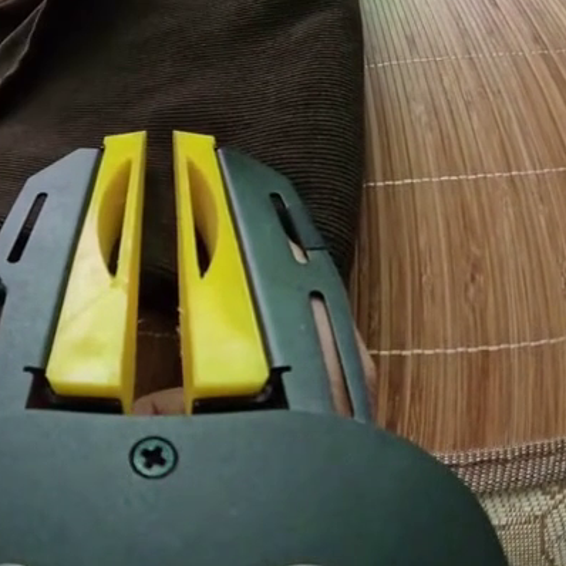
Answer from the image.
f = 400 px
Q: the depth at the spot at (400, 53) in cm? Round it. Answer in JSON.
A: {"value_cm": 22}
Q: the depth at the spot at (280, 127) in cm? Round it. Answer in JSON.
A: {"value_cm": 18}
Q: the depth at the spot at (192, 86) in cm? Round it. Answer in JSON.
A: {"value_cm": 21}
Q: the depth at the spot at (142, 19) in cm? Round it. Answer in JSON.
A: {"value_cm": 23}
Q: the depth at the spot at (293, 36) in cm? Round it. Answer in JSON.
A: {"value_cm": 20}
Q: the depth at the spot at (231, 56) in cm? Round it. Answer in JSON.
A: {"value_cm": 21}
